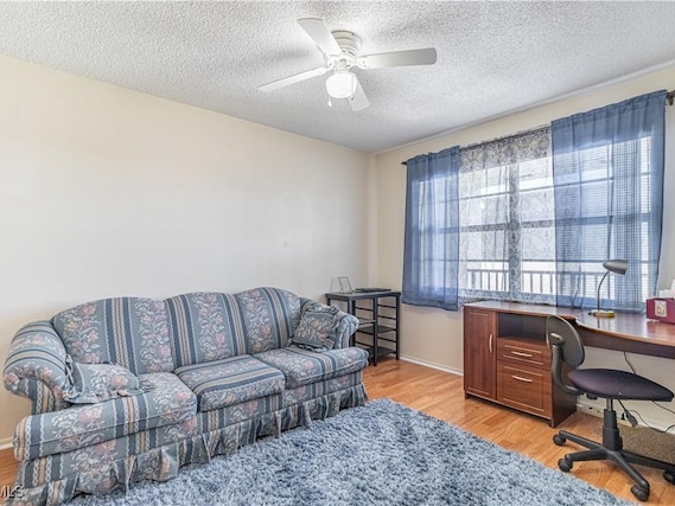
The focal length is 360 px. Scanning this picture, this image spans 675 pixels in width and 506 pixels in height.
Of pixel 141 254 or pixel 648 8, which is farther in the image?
pixel 141 254

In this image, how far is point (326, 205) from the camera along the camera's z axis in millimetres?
4366

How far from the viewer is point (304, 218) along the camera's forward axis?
413cm

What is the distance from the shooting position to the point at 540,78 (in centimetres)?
281

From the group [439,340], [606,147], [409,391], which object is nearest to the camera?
[606,147]

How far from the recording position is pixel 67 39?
2205 mm

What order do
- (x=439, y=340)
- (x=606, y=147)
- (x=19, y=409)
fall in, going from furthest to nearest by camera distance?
(x=439, y=340)
(x=606, y=147)
(x=19, y=409)

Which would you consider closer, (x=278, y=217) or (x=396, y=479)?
(x=396, y=479)

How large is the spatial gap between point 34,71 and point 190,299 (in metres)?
2.00

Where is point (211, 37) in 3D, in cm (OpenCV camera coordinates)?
(-79, -135, 221)

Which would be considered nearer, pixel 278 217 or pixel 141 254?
pixel 141 254

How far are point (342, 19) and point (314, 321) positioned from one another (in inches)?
89.9

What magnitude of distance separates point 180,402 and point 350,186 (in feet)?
10.7

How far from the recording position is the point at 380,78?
110 inches

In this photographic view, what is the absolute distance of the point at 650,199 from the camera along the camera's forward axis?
8.77 ft

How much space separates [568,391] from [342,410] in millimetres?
1600

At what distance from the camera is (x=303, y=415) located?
8.69 ft

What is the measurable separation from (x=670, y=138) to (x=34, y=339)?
440 cm

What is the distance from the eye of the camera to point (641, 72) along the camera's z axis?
276 centimetres

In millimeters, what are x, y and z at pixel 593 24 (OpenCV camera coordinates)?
(1488, -1334, 2166)

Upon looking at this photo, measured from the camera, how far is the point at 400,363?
14.3ft

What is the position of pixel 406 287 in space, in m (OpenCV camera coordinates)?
(0.82, 0.42, 4.39)

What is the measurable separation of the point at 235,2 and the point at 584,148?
9.23ft
